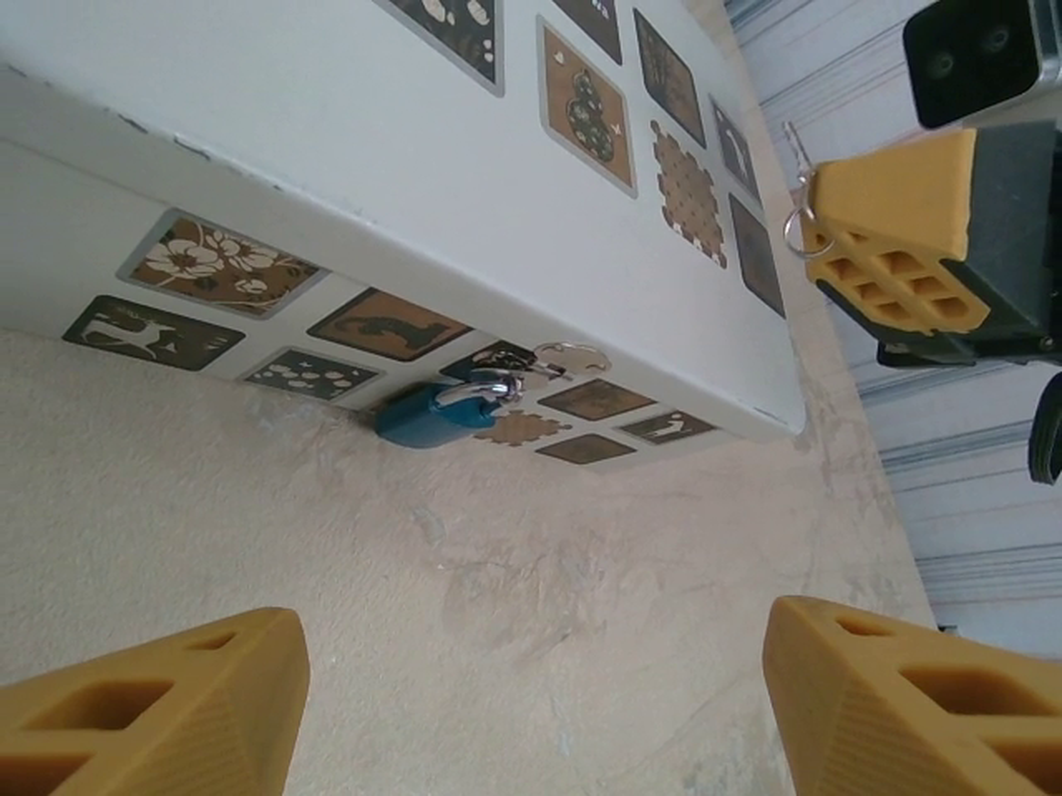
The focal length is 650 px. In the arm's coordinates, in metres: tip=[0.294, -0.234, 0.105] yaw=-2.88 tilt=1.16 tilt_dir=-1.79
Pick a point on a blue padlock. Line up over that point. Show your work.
Blue padlock: at (437, 415)
Spot straight below the gripper: (242, 664)
Error right in the picture ~ 0.025 m
Error up in the picture ~ 0.064 m
Picture right, in the arm's axes = (cos(yaw), sin(yaw)) = (cos(-2.88), sin(-2.88)) = (-0.966, -0.259)
Picture up, in the arm's axes = (-sin(yaw), cos(yaw)) = (0.259, -0.966)
Move = error right * picture right + error up * picture up = 0.025 * (-0.966, -0.259) + 0.064 * (0.259, -0.966) = (-0.008, -0.068) m
Target = tip + move = (0.294, -0.234) + (-0.008, -0.068) = (0.286, -0.302) m
Length of the move = sqrt((-0.008)**2 + (-0.068)**2) = 0.068 m
Lined up before moving (within 0.02 m)? 0.068 >= 0.02, so no
